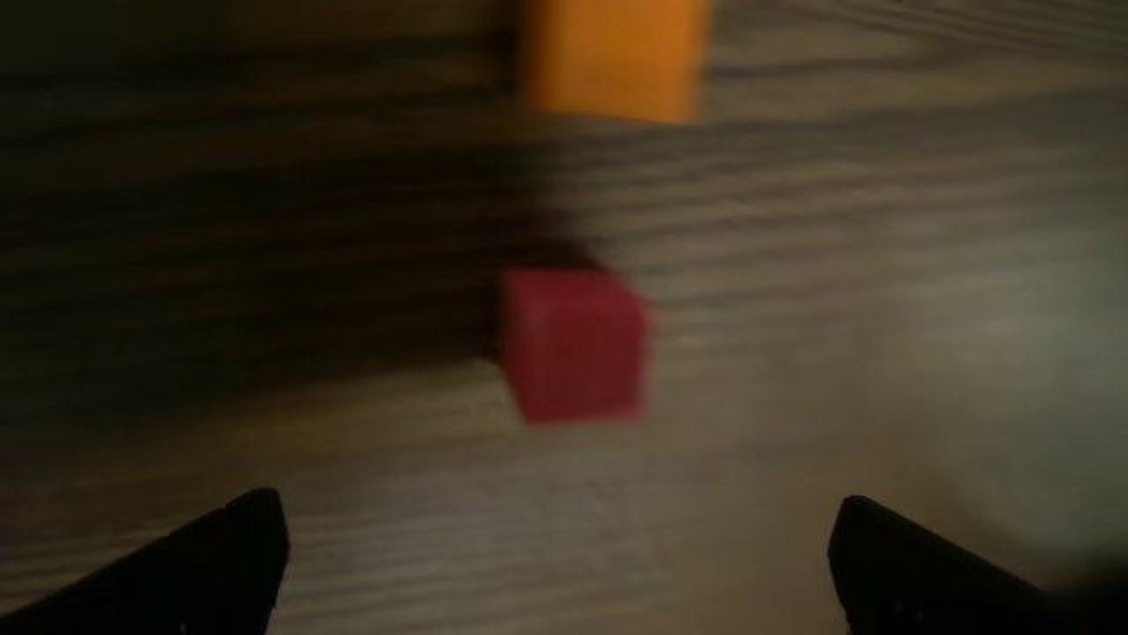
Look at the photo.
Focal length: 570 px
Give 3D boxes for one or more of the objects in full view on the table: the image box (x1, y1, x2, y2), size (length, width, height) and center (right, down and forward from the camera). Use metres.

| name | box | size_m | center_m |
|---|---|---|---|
| red cube | [502, 270, 649, 425] | [0.025, 0.024, 0.029] | [0.000, 0.004, 0.122] |

